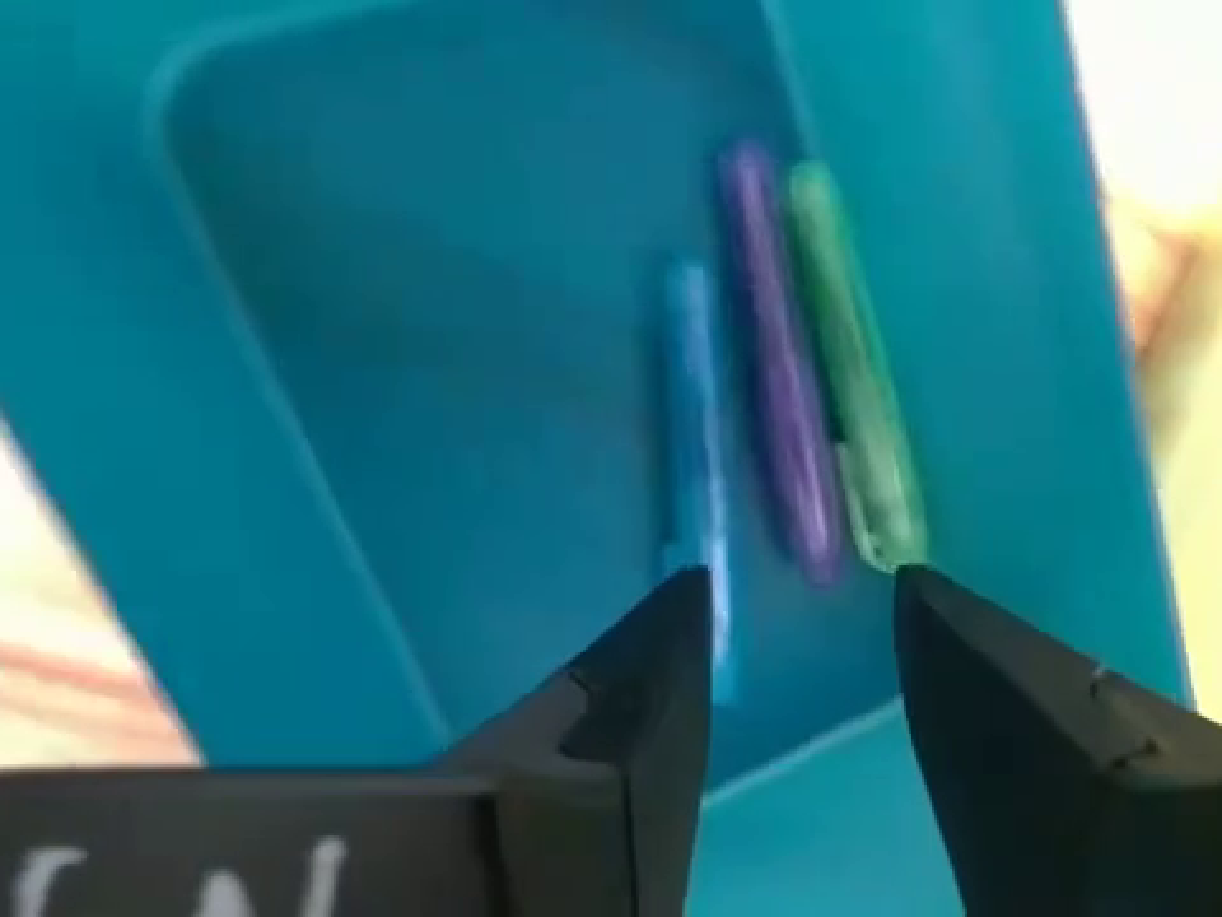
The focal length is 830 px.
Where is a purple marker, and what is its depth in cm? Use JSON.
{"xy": [777, 357], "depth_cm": 16.3}
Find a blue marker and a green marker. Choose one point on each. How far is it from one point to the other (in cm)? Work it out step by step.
Blue marker: at (696, 459), depth ≈ 16.9 cm
Green marker: at (851, 370), depth ≈ 16.5 cm
Offset in the image plane ≈ 3.6 cm
Depth offset = 16.9 - 16.5 = 0.4 cm
Straight-line distance = √(offset in the image plane² + depth offset²) = √(3.6² + 0.4²) = 3.6 cm
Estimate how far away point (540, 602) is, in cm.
16.6
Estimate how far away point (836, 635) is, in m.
0.187
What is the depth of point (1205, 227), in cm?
19.6
